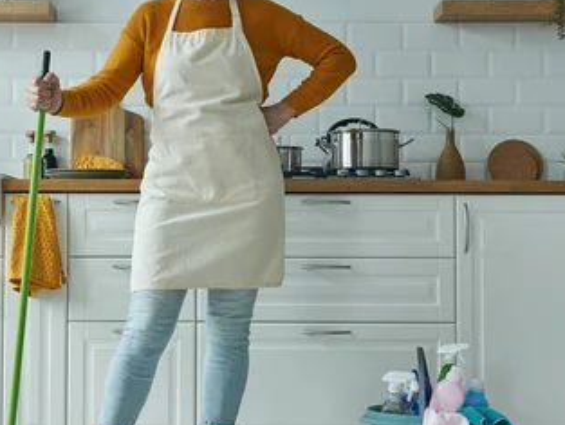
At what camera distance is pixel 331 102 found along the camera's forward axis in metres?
4.33

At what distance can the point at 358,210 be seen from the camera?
369cm

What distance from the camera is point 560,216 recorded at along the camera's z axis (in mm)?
3716

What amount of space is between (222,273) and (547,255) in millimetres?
1098

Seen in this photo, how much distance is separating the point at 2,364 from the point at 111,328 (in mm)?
337

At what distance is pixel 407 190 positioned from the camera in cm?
369

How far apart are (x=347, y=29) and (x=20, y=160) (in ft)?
4.03

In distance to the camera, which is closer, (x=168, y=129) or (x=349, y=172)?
(x=168, y=129)

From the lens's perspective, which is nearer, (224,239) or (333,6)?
(224,239)

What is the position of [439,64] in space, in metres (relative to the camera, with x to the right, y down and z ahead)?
(0.55, -0.52, 4.37)

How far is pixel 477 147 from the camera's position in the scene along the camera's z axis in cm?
435

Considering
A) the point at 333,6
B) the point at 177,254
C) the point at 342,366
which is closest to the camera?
the point at 177,254

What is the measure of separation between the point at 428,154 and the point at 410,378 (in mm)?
1185

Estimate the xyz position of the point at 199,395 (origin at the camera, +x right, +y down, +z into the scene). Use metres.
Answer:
(-0.25, 0.54, 3.65)

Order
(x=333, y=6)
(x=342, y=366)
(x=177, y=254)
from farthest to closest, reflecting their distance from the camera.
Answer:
(x=333, y=6) > (x=342, y=366) > (x=177, y=254)

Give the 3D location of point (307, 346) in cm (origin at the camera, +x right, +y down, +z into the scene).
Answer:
(7, 39, 367)

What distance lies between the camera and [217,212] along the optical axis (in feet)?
10.3

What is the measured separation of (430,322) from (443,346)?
11.5 inches

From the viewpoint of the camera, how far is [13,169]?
427 cm

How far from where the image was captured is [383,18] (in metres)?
4.37

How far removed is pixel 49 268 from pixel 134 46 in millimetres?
757

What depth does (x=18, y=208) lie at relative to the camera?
11.7ft

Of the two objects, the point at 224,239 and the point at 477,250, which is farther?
the point at 477,250
